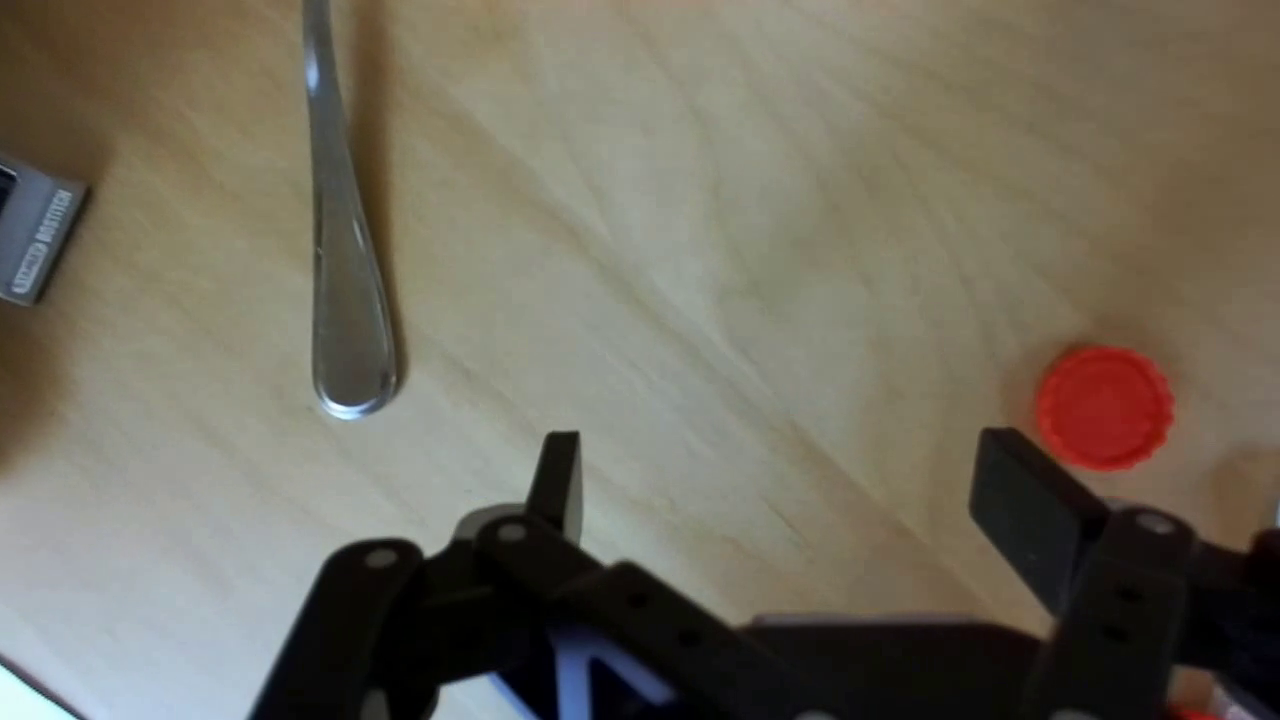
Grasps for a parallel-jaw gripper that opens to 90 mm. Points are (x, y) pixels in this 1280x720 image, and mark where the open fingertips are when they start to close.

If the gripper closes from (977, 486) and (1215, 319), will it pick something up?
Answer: Yes

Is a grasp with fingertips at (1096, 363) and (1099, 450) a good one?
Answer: No

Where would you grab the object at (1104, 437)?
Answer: [[1090, 508], [1105, 305]]

